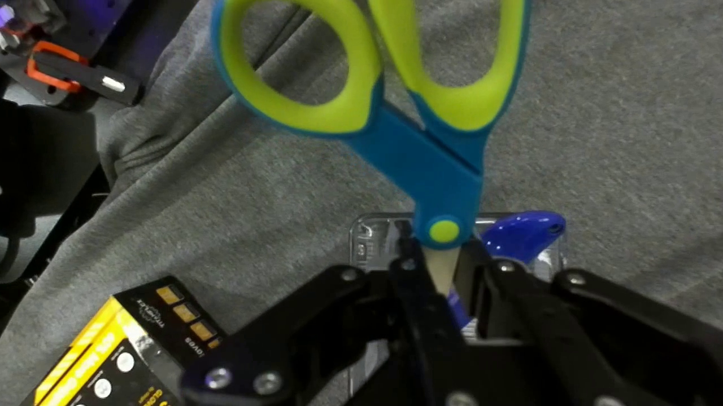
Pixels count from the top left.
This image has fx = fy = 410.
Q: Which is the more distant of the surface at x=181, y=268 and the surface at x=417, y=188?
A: the surface at x=181, y=268
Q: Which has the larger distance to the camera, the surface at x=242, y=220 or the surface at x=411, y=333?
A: the surface at x=242, y=220
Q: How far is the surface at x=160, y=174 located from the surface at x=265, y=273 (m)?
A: 0.102 metres
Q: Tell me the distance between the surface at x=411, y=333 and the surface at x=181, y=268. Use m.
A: 0.252 metres
